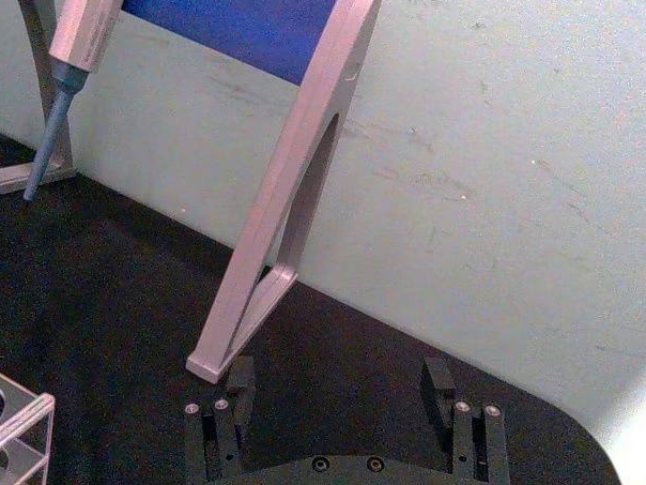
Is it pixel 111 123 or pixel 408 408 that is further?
pixel 111 123

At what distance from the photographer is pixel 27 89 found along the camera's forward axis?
472 mm

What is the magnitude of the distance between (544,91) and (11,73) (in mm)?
555

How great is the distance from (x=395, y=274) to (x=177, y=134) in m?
0.270

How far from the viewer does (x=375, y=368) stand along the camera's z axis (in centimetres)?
37.3

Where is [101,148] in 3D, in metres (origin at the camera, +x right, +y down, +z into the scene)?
(-0.250, -0.106, 0.469)

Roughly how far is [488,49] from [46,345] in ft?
1.292

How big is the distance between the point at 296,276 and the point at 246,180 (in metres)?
0.114

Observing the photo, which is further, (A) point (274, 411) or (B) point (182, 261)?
(B) point (182, 261)

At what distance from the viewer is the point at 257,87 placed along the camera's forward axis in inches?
15.84

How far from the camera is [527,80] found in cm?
34.0

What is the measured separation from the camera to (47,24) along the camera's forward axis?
0.364m

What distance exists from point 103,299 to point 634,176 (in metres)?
0.443

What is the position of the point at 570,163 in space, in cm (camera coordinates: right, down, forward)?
(20.9, -6.7, 35.4)

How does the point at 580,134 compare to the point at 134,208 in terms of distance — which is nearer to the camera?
the point at 580,134

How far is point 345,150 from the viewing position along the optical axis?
39.7 centimetres

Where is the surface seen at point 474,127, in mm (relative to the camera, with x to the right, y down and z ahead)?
(131, -99, 363)

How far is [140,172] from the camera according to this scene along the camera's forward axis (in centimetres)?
46.8

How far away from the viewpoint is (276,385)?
31.7 cm

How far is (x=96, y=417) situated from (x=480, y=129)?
14.03 inches

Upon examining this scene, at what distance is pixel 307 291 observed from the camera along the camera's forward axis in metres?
0.438
